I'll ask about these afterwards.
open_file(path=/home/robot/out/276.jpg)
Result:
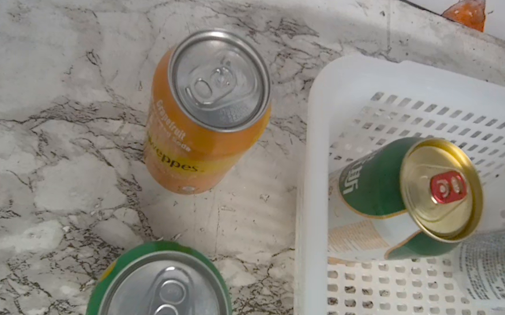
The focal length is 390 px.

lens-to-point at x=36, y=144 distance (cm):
26.6
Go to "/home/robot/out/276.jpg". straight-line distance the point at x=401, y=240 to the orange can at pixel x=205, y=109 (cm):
12.3
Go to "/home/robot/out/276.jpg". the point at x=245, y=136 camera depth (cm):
20.0
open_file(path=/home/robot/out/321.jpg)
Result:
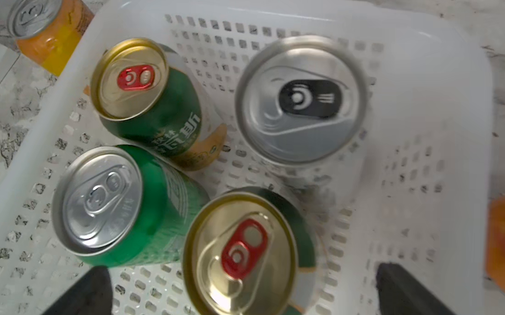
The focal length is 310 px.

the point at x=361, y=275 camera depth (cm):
24.0
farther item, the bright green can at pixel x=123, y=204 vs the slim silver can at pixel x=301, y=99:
bright green can
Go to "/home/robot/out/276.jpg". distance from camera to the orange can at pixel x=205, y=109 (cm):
18.9
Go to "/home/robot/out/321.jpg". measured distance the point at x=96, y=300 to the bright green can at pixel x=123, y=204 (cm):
7.0
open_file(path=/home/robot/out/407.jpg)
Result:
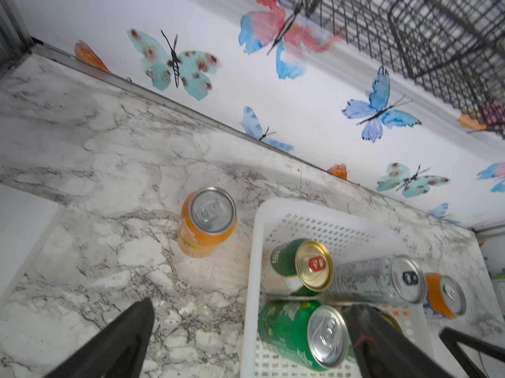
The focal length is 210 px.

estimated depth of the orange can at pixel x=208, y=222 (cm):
22.8
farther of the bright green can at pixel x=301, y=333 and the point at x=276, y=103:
point at x=276, y=103
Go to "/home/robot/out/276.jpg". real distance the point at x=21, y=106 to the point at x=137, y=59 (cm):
9.0
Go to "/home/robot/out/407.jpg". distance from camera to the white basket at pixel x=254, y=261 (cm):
23.9
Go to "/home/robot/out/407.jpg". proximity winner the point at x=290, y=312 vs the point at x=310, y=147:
point at x=290, y=312
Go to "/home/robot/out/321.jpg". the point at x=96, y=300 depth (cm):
9.9
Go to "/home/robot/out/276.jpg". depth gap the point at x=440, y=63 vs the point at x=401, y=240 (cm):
20.1
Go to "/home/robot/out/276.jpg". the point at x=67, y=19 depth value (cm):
29.8
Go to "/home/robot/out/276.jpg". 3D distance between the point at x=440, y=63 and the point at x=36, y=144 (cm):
38.4
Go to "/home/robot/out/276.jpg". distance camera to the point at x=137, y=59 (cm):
30.7
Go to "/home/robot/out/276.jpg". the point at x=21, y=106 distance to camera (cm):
27.0
